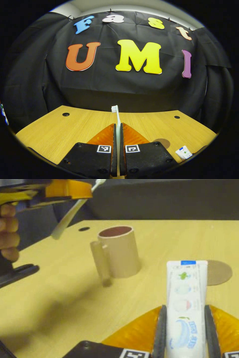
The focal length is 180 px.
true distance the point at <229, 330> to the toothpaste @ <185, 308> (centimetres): 4.2
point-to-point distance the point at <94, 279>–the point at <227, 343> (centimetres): 34.1
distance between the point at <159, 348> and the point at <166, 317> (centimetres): 4.3
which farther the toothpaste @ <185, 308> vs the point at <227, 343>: toothpaste @ <185, 308>
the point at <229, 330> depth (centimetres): 9.4
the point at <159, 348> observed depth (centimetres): 9.6
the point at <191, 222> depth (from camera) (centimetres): 61.4
